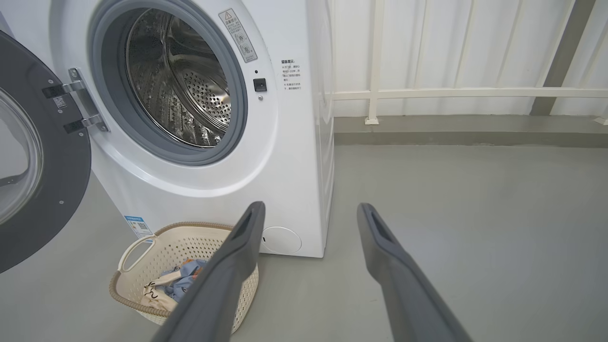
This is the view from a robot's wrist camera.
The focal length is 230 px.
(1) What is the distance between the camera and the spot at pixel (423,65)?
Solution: 108.8 cm
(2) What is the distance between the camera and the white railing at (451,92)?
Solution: 107.6 cm
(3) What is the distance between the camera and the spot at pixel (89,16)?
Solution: 38.7 cm
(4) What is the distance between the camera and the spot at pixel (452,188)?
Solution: 83.3 cm
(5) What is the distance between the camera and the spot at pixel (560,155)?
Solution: 93.5 cm
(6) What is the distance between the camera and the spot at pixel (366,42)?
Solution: 103.7 cm
